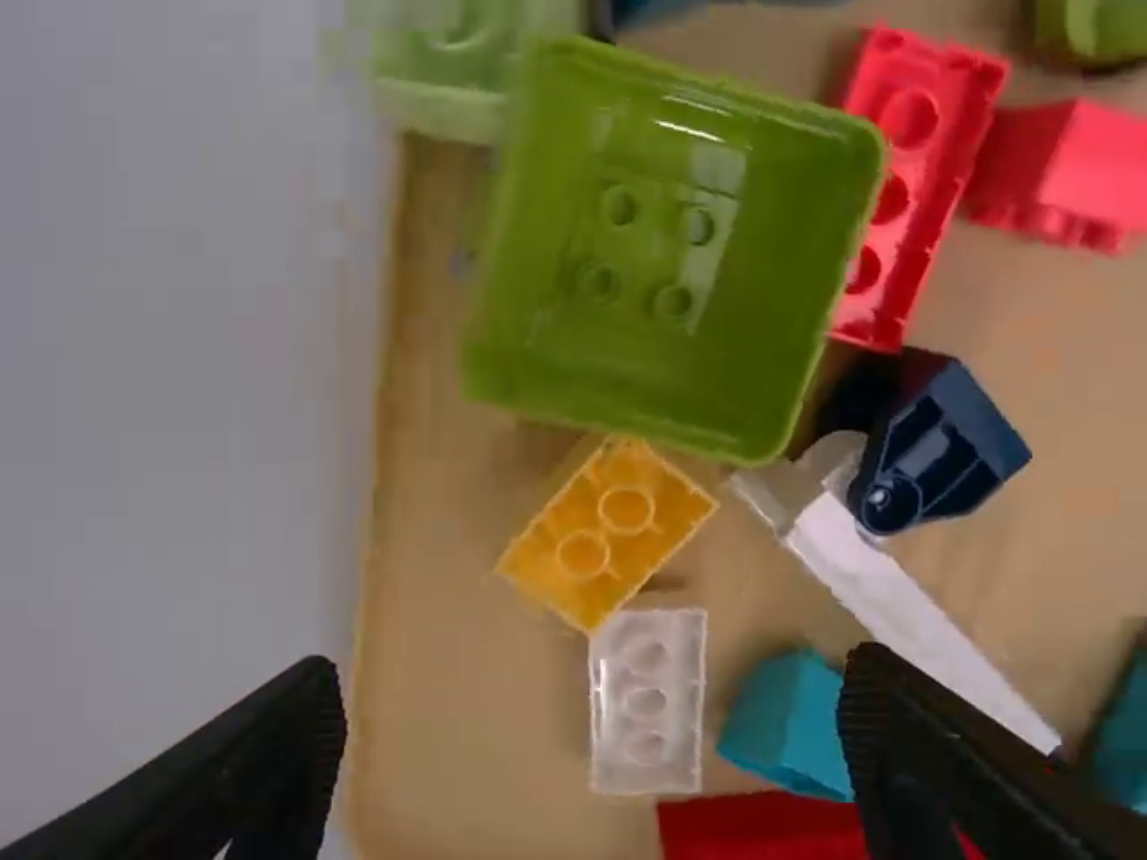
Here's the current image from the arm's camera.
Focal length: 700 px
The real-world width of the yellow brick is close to 3cm.
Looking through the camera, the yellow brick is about 17cm away.
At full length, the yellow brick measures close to 5cm.
